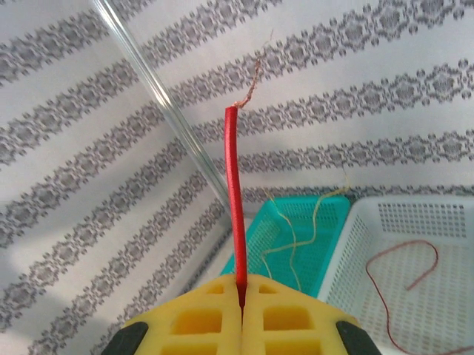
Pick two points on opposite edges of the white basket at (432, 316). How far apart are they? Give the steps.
Physical span ≈ 29.4 cm
Edges: (395, 196), (395, 339)
Apparent span = 339 - 196 = 143 px
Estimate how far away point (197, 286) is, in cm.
90.5
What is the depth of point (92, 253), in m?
0.751
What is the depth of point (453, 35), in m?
0.454
